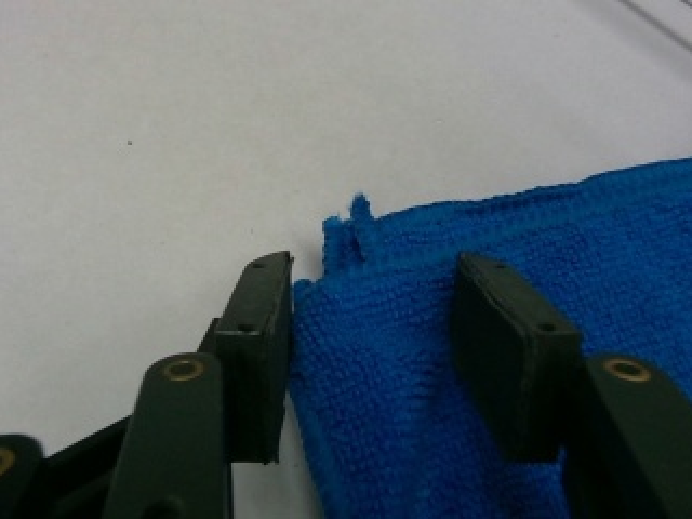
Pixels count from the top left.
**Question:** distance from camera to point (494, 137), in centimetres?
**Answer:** around 14.2 centimetres

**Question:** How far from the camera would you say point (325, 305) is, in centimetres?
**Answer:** around 9.2 centimetres

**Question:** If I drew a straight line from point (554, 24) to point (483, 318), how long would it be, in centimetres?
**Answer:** around 13.6 centimetres

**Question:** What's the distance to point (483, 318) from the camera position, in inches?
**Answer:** around 3.2 inches

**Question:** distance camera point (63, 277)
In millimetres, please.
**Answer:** around 113 millimetres

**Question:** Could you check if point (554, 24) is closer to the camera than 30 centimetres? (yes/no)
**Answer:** yes

